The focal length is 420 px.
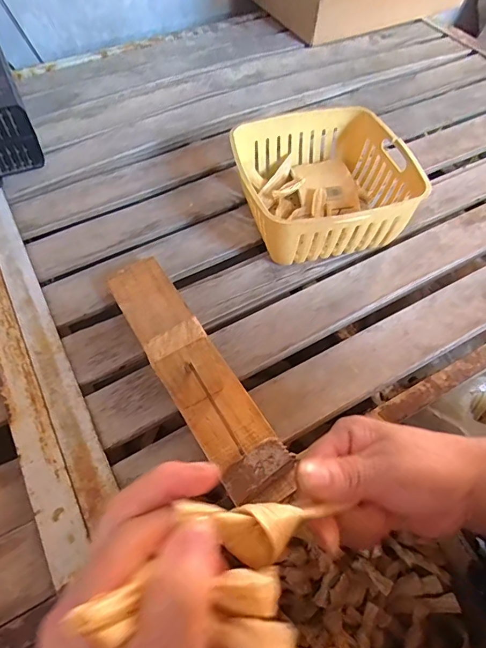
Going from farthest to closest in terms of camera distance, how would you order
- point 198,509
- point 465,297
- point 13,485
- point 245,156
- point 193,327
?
point 245,156, point 465,297, point 13,485, point 193,327, point 198,509

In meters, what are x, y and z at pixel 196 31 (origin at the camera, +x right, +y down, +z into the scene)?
(-0.087, -0.541, 0.769)

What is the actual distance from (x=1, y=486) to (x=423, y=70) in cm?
85.6

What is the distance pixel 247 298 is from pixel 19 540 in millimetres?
298

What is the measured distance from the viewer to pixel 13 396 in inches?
15.50

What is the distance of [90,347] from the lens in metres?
0.423

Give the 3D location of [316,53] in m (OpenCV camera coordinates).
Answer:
(0.126, -0.461, 0.709)

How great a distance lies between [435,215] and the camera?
20.60 inches

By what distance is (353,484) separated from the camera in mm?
219

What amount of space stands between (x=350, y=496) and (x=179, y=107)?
599 mm

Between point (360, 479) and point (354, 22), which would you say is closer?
point (360, 479)

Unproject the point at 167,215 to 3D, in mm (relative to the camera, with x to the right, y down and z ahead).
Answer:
(-93, -134, 514)

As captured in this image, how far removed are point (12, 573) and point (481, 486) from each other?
343mm

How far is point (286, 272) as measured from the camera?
1.538 ft

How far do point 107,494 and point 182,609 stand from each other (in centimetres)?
22.1

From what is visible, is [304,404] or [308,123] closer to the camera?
[304,404]

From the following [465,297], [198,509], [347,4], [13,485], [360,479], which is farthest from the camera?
[347,4]

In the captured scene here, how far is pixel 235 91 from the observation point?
65.0cm

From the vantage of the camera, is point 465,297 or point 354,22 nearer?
point 465,297

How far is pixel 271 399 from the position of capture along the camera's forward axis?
389 millimetres

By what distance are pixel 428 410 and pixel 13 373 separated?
1.382 feet

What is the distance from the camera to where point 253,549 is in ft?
0.629

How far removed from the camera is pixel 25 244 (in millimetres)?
491
